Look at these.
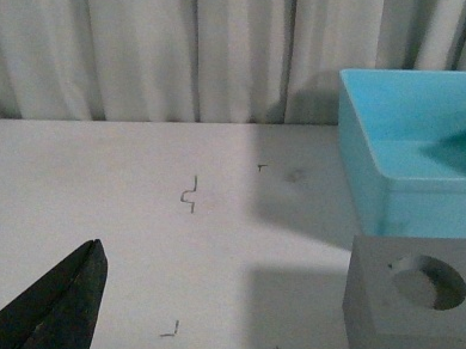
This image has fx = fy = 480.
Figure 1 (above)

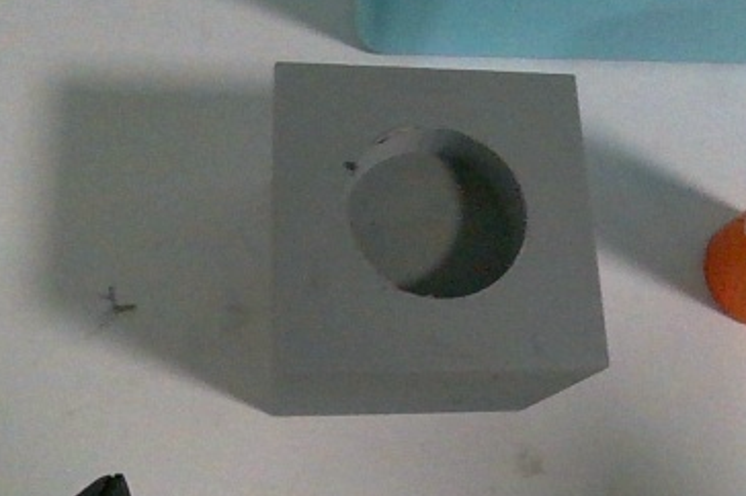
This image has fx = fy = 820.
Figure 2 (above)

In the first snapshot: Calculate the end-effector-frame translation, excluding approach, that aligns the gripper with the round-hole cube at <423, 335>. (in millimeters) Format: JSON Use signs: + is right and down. {"right_mm": 100, "down_mm": 176}
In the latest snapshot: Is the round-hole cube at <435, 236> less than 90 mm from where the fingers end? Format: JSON {"answer": false}
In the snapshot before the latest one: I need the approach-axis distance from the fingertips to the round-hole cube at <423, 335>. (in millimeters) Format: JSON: {"answer_mm": 114}
